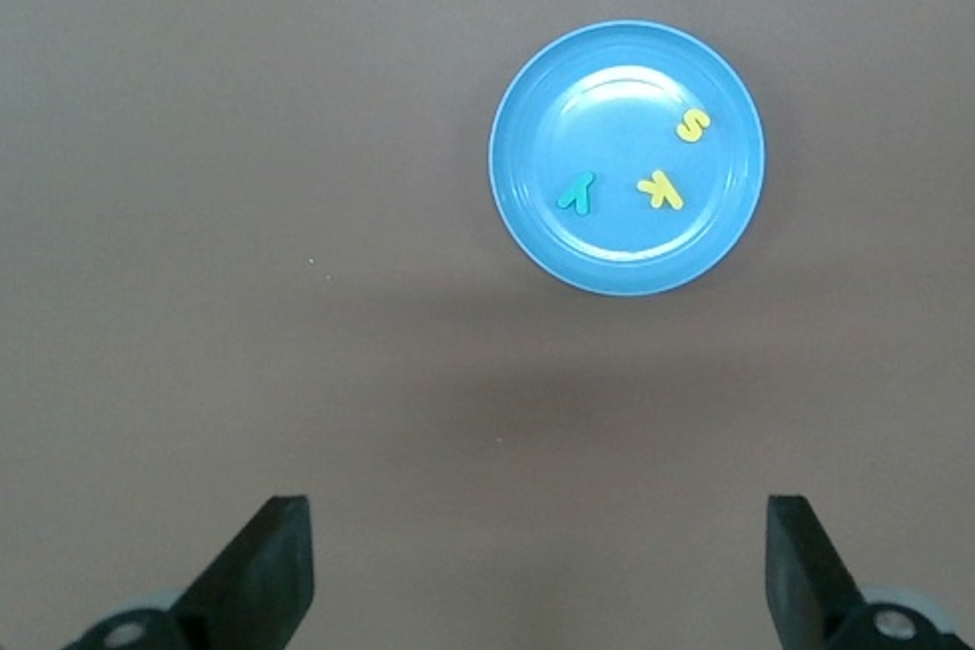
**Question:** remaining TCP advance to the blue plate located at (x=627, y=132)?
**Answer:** about 41.4 cm

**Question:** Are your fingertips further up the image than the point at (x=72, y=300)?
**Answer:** no

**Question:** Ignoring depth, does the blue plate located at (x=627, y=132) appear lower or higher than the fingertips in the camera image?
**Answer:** higher

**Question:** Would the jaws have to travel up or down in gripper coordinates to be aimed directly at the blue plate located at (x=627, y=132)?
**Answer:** up

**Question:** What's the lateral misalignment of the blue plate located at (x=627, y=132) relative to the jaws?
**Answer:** 3.6 cm to the right

